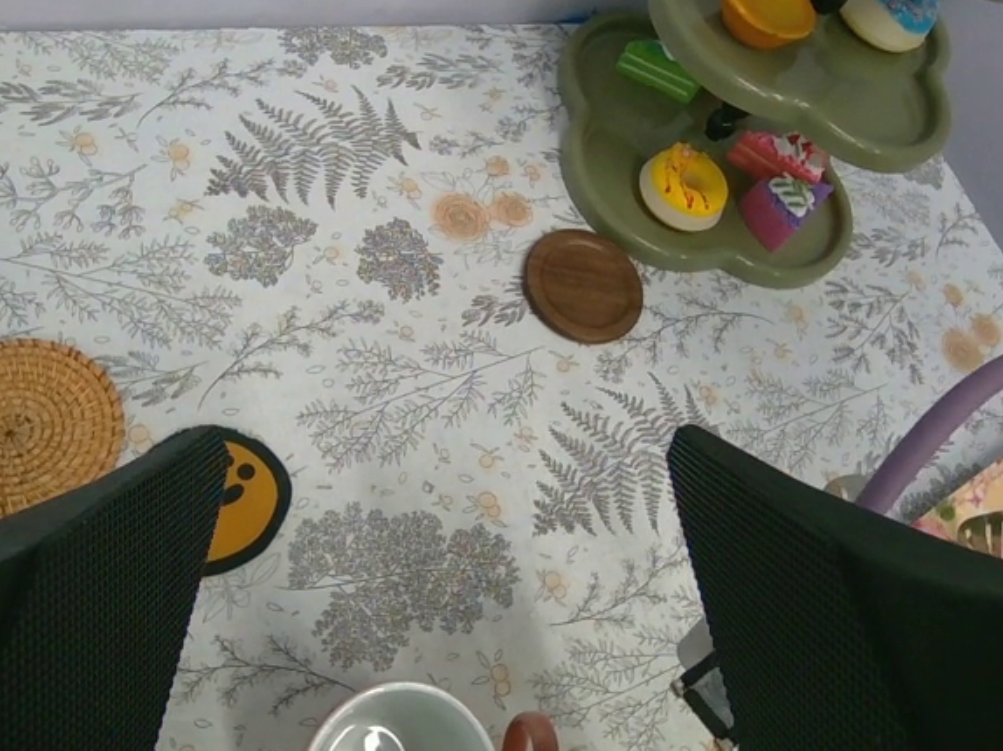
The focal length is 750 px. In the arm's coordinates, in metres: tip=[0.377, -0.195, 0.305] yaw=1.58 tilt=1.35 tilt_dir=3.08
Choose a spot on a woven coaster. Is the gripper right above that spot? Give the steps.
Woven coaster: pixel (13, 420)
Where the gripper would land: (310, 612)
Error right in the picture ~ -0.165 m
Error up in the picture ~ 0.090 m
Picture right, in the arm's axes = (cos(yaw), sin(yaw)) = (cos(1.58), sin(1.58)) = (-0.009, 1.000)
Picture up, in the arm's axes = (-sin(yaw), cos(yaw)) = (-1.000, -0.009)
Move = error right * picture right + error up * picture up = -0.165 * (-0.009, 1.000) + 0.090 * (-1.000, -0.009) = (-0.089, -0.166) m
New position = tip + move = (0.377, -0.195) + (-0.089, -0.166) = (0.288, -0.361) m
Distance to move = sqrt((-0.089)**2 + (-0.166)**2) = 0.188 m
Lined up (within 0.02 m)? 0.188 >= 0.02, so no
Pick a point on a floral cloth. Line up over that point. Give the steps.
Floral cloth: pixel (243, 208)
Where the gripper would land: (310, 612)
Error right in the picture ~ -0.065 m
Error up in the picture ~ 0.248 m
Picture right, in the arm's axes = (cos(yaw), sin(yaw)) = (cos(1.58), sin(1.58)) = (-0.009, 1.000)
Picture up, in the arm's axes = (-sin(yaw), cos(yaw)) = (-1.000, -0.009)
Move = error right * picture right + error up * picture up = -0.065 * (-0.009, 1.000) + 0.248 * (-1.000, -0.009) = (-0.247, -0.067) m
New position = tip + move = (0.377, -0.195) + (-0.247, -0.067) = (0.130, -0.262) m
Distance to move = sqrt((-0.247)**2 + (-0.067)**2) = 0.256 m
Lined up before the move (within 0.02 m)? 0.256 >= 0.02, so no
